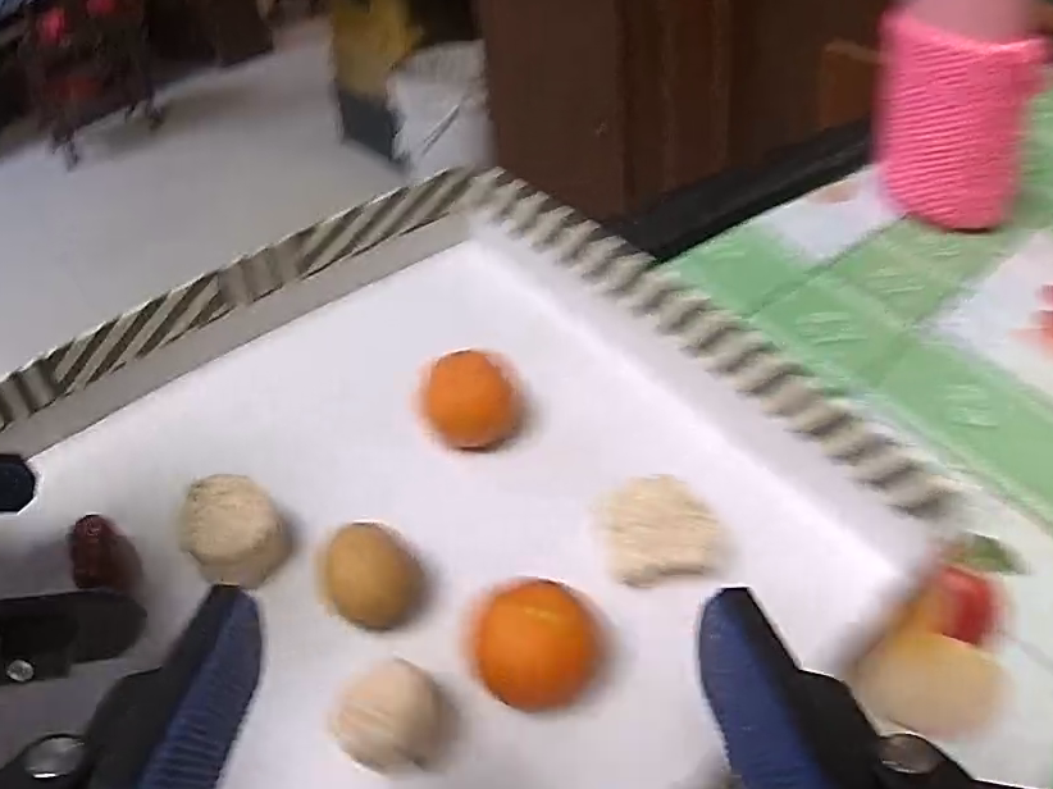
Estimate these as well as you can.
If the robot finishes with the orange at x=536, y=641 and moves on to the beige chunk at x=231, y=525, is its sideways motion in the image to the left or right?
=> Left
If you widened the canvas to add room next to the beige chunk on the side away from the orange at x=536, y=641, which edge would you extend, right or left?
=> Left
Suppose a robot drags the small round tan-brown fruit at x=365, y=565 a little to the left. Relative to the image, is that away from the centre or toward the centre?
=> Away from the centre
